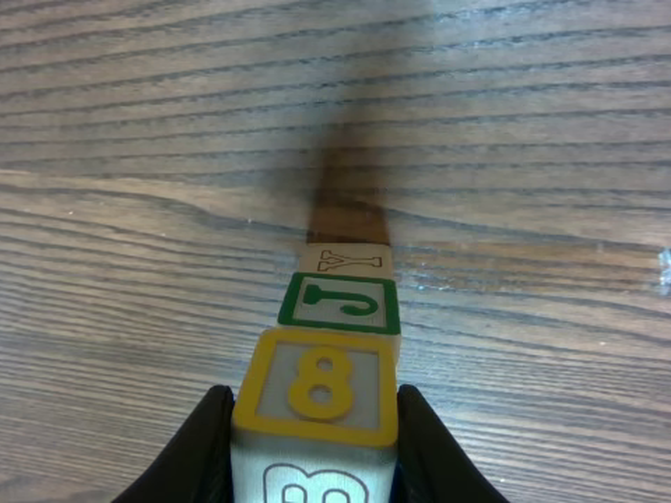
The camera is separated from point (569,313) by 16.3 cm.
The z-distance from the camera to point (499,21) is 13.3 cm.
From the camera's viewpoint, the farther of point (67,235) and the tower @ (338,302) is point (67,235).
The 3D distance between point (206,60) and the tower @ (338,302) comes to 8.9 cm.
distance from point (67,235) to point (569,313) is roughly 18.9 cm
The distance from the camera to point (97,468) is 21.7 cm.
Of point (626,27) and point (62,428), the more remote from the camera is point (62,428).
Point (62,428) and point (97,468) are 2.8 cm apart.
